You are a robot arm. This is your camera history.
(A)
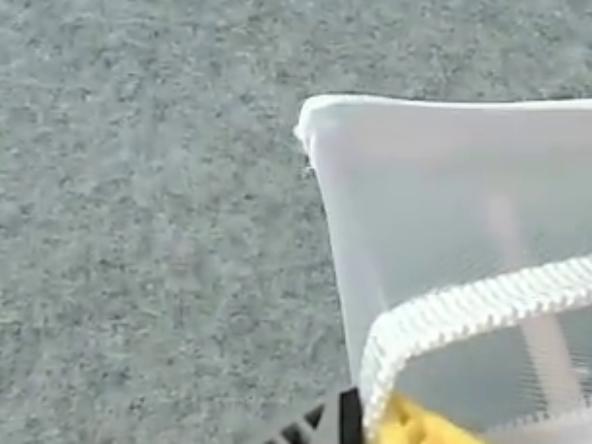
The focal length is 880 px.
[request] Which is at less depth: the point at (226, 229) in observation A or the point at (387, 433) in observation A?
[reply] Should be the point at (387, 433) in observation A.
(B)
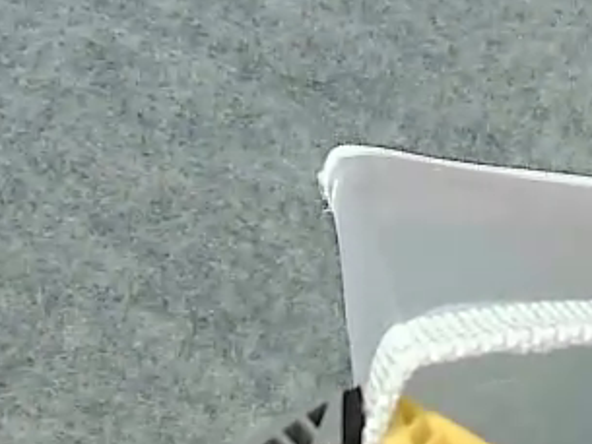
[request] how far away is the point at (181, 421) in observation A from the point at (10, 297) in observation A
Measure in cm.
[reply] It comes to 7.2 centimeters.
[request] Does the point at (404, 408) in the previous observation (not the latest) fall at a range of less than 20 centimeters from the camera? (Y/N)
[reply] Y
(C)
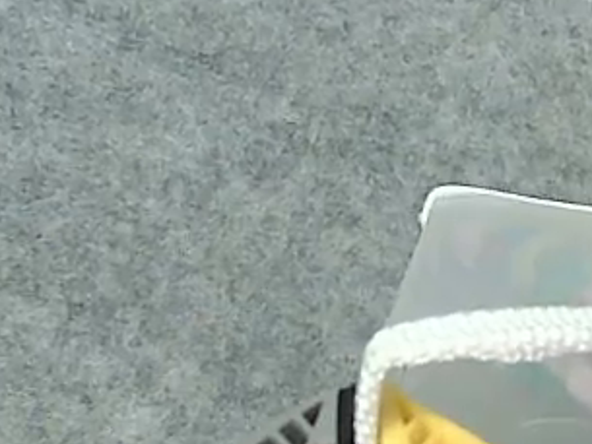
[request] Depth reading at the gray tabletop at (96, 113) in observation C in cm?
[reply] That's 31.3 centimeters.
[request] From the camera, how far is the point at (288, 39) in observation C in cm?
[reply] Maybe 32.1 centimeters.
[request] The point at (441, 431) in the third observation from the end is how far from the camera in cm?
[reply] The camera is 12.1 centimeters from the point at (441, 431) in the third observation from the end.
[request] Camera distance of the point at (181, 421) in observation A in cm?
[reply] About 27.8 centimeters from the camera.
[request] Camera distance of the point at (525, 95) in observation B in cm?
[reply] Depth: 32.8 centimeters.
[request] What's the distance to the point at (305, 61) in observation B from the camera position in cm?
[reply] 33.3 centimeters, roughly.
